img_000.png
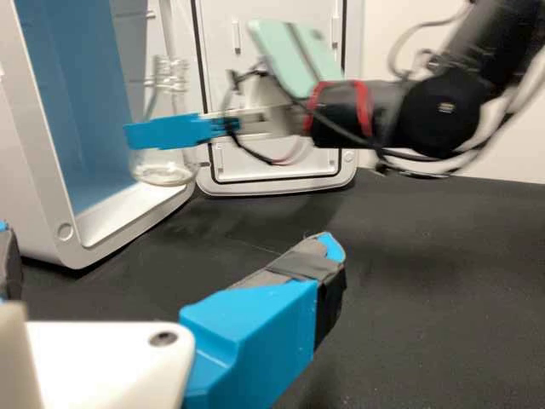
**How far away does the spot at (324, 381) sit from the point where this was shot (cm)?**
28.9 cm

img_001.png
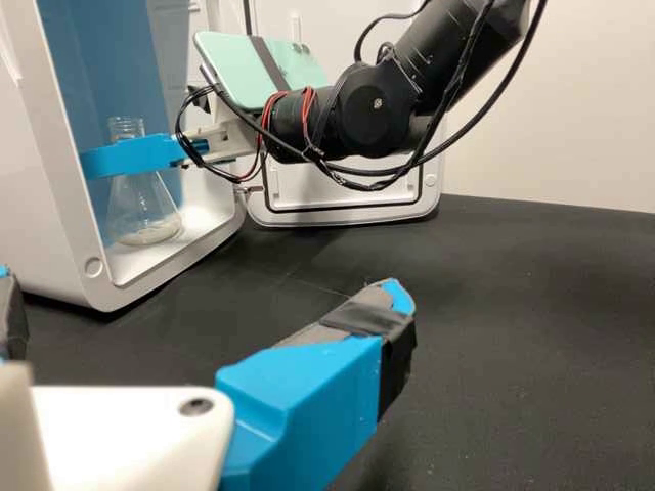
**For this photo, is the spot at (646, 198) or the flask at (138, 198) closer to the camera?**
the flask at (138, 198)

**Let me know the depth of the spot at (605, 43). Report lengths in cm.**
58.6 cm

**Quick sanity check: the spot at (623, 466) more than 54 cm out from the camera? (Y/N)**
N

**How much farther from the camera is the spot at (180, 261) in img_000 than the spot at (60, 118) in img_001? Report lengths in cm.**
8.6 cm

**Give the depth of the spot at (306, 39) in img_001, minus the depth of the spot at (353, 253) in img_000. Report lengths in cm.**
10.0 cm

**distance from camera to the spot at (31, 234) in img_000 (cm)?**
41.9 cm

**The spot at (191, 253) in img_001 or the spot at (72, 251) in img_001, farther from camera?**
the spot at (191, 253) in img_001

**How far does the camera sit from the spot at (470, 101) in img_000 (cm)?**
30.1 cm

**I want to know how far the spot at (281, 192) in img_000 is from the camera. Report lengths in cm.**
63.4 cm

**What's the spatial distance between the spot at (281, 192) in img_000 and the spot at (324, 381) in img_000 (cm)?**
37.9 cm

